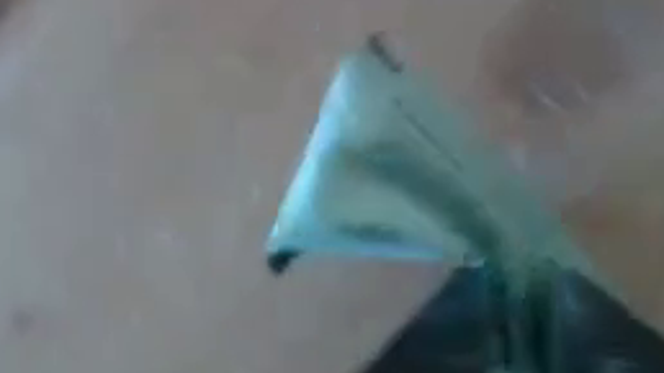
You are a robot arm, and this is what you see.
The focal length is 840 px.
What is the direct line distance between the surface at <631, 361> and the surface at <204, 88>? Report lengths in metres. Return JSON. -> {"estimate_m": 0.051}
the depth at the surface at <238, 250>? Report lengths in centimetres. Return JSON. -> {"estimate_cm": 8.7}
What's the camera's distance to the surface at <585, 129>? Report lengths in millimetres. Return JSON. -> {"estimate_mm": 83}
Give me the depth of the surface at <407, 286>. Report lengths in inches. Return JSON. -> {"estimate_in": 3.3}
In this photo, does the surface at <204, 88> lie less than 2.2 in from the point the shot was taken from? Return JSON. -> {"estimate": false}
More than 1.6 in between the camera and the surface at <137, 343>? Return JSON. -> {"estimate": true}
